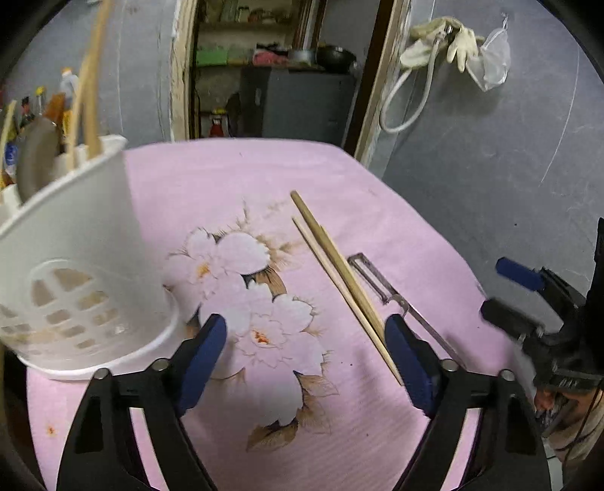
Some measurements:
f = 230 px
(1) I'd like the distance from the camera to the grey tiled wall seen at [490, 151]. No need to be exact. Use a full sentence.
Solution: The distance from the camera to the grey tiled wall seen at [490, 151] is 48cm.
(2) Please compare the pink flowered cloth seen at [234, 181] and the metal peeler seen at [381, 283] and say which is nearer to the camera. Use a full sentence.
Solution: Between the pink flowered cloth seen at [234, 181] and the metal peeler seen at [381, 283], the one more in the foreground is the metal peeler.
(3) Depth estimate for the surface at [194, 128], please. No need to be exact. Use a full sentence.
Solution: Looking through the camera, the surface at [194, 128] is about 127cm away.
(4) The surface at [362, 334] — depth? No need to be exact. Use a full sentence.
Solution: The estimated depth of the surface at [362, 334] from the camera is 16cm.
